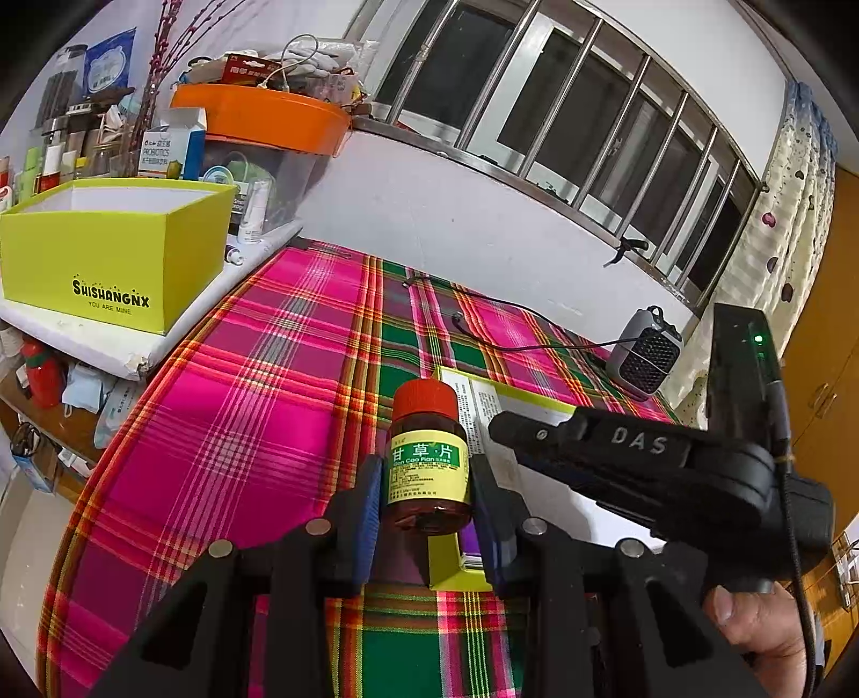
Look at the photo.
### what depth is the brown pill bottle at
3.8 in.

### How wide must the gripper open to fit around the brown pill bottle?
1.1 in.

